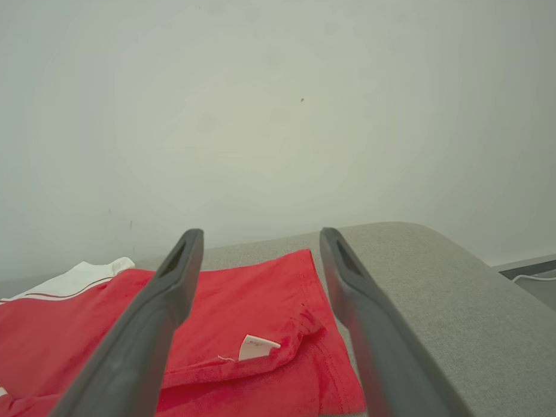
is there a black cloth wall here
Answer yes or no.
no
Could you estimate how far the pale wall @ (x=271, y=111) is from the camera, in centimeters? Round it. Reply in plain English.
Around 55 cm.
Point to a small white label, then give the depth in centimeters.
(x=258, y=347), 22 cm
